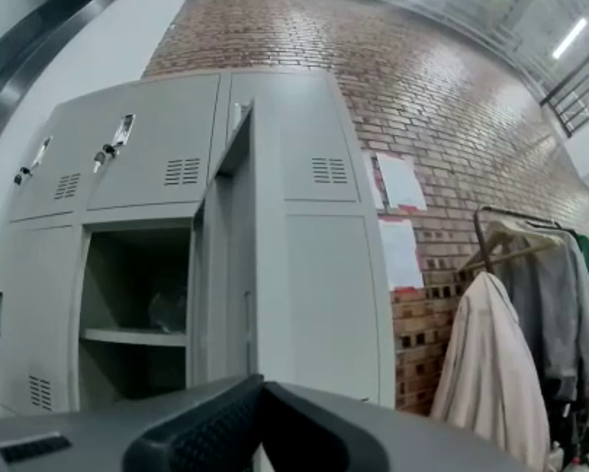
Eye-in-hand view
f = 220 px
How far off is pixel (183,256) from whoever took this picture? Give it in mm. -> 517mm from the camera.
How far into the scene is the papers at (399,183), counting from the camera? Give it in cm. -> Estimated at 100.7cm.
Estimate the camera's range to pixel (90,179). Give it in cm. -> That's 34.9cm.
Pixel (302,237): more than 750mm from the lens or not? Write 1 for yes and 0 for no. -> 0
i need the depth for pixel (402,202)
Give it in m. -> It's roughly 0.969m from the lens.
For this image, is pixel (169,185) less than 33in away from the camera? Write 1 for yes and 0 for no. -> 1
